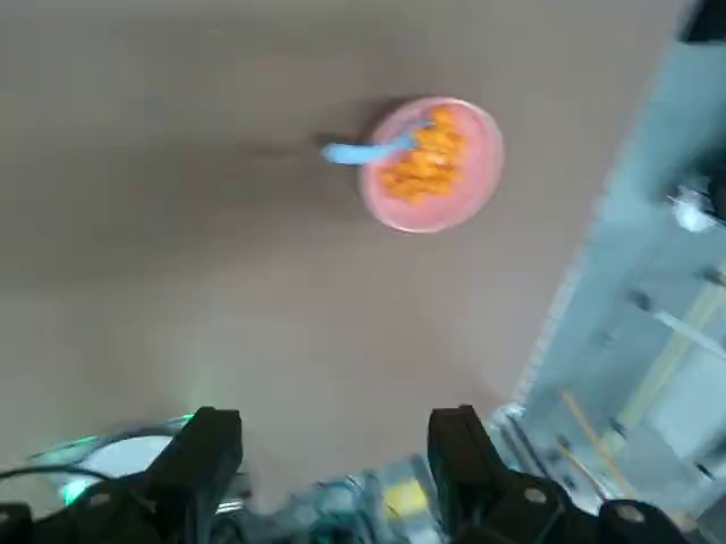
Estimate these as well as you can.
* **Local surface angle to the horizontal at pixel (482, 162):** 75°
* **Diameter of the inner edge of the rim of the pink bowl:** 13 cm
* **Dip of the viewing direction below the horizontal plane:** 49°
